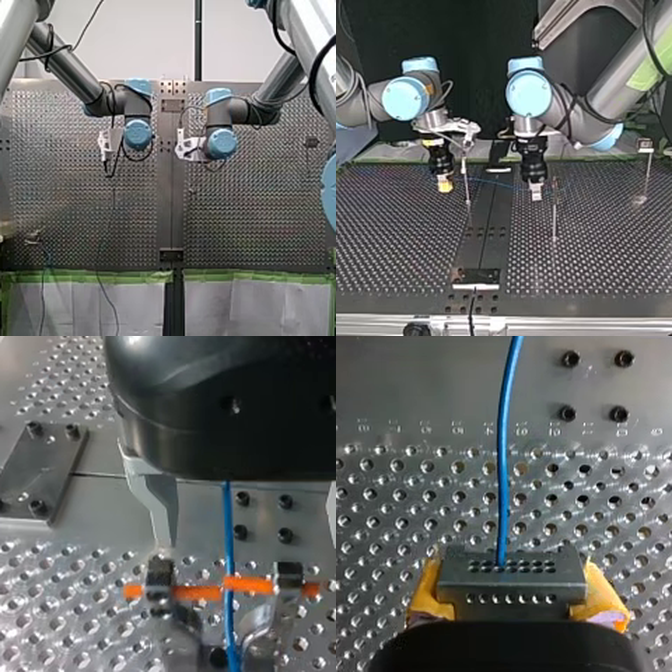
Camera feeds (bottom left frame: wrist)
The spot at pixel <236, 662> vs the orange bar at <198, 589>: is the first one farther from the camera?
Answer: yes
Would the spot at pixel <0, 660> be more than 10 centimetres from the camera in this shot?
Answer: yes
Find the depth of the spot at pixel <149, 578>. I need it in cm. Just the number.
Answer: 9.1
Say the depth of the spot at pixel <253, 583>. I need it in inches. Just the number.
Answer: 3.7
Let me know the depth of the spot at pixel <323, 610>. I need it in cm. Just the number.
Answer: 25.9
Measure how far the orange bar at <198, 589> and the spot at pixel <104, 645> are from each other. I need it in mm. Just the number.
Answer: 182
